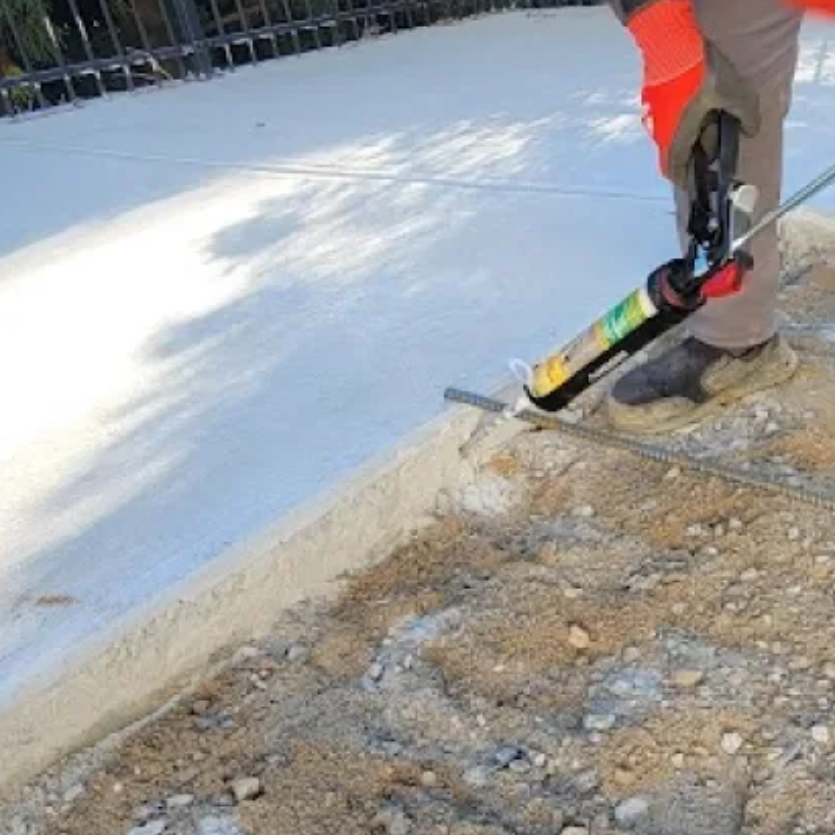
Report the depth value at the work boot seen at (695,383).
2.32 m
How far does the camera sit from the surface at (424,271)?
2.76 m
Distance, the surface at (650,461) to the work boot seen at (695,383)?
0.13 m
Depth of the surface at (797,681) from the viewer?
1.88 m
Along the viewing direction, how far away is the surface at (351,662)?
1.96 m
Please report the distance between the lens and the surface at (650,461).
2.24 m
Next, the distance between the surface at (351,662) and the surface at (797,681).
0.44 m
